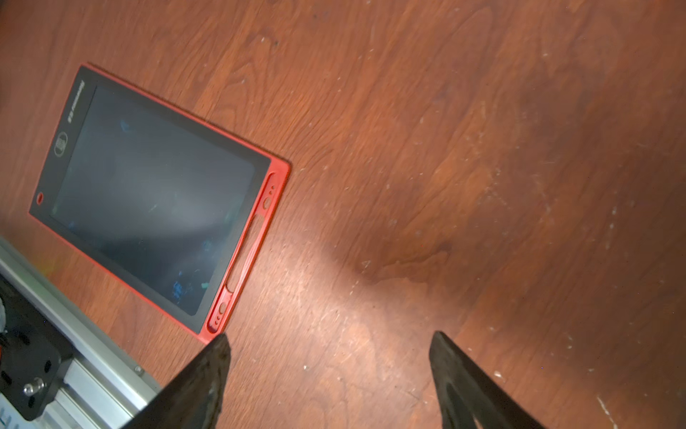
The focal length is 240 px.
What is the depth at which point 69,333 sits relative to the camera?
0.206m

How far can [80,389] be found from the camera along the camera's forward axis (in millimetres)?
205

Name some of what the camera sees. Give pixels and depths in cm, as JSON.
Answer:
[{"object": "red-framed writing tablet", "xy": [149, 193], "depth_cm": 19.3}]

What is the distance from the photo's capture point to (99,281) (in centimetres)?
20.2

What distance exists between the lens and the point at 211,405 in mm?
75

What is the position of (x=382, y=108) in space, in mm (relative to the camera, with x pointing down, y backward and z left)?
(-65, -162, -32)

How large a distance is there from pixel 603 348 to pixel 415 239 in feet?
0.387

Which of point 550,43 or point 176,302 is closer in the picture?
point 550,43

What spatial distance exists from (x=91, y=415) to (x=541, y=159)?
0.387 metres

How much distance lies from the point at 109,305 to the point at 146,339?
1.72 inches

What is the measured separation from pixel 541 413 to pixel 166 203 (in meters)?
0.286

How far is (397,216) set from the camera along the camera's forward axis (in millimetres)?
159

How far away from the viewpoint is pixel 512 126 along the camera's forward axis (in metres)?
0.148

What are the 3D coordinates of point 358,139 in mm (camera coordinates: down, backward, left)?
(-46, -165, -16)

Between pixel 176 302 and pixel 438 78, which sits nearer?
pixel 438 78

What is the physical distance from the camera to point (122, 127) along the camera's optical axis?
19.9 cm

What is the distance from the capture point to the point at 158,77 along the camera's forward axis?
19.6cm

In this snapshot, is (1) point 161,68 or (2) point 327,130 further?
(1) point 161,68
